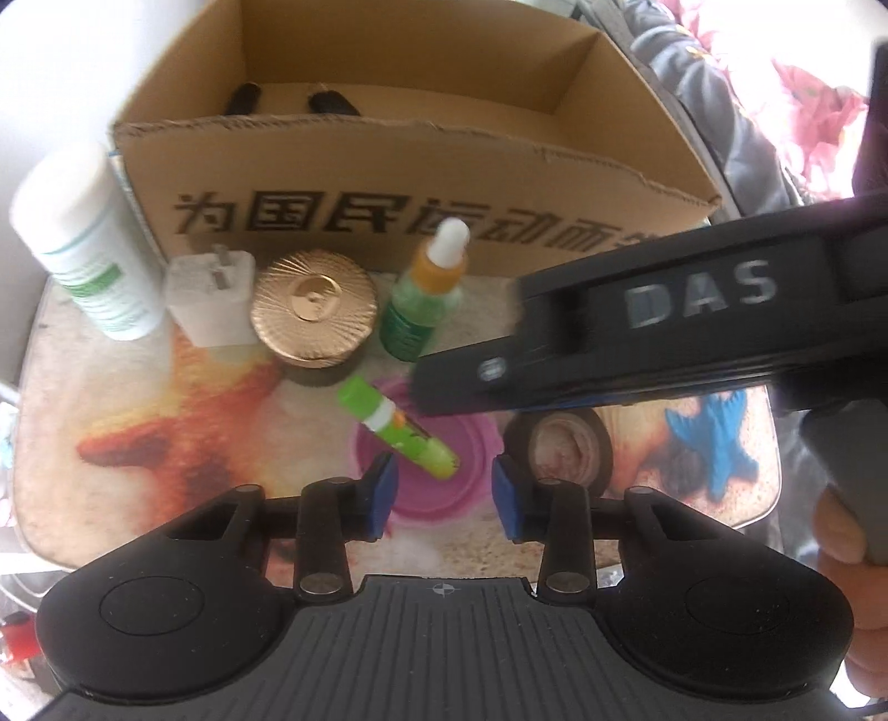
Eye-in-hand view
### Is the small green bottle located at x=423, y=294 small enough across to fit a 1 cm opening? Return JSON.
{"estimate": false}

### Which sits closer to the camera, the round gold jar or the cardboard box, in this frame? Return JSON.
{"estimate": "round gold jar"}

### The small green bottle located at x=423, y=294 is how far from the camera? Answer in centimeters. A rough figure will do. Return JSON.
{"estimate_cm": 17}

